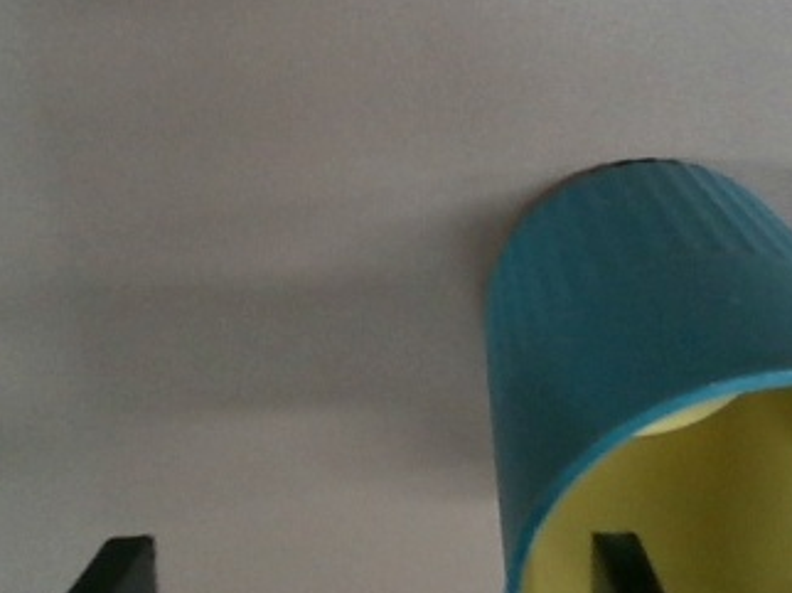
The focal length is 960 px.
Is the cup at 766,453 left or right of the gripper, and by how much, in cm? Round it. 8 centimetres right, more or less.
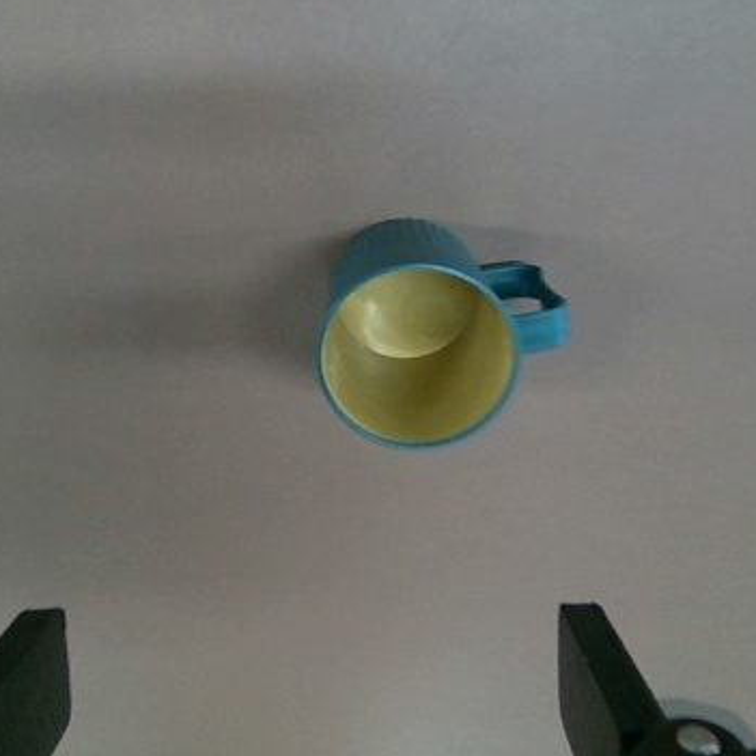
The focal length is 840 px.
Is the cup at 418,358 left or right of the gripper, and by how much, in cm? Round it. 4 centimetres right, more or less.
